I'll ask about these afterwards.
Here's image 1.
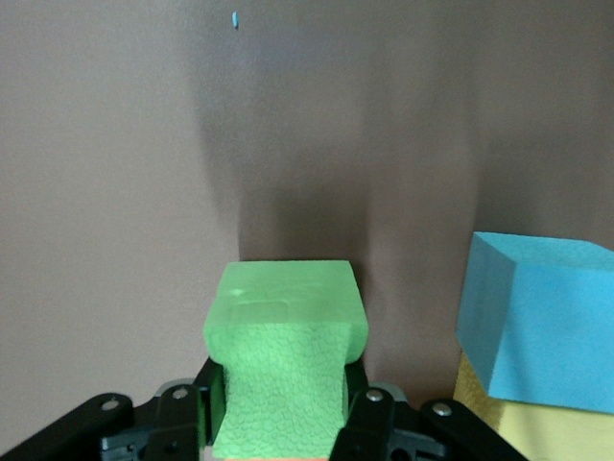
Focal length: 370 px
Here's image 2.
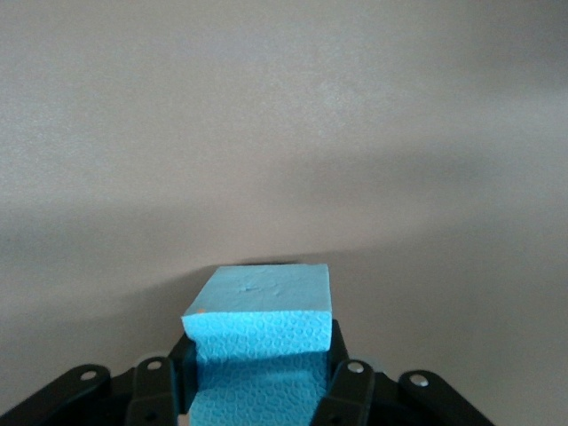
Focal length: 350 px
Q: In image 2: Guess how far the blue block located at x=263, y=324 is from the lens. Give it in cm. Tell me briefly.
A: Its depth is about 12.8cm.
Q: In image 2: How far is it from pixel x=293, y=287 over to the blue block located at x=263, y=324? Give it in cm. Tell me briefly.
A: Estimated: 2.5cm.
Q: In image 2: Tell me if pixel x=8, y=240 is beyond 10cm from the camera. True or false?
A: true
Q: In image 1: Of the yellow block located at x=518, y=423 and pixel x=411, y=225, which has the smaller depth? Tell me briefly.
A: The yellow block located at x=518, y=423 is the nearer one.
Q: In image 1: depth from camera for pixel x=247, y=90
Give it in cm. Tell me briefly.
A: 17.8cm or so.
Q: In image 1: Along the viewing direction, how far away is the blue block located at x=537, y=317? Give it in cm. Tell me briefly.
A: Somewhere near 14.6cm.
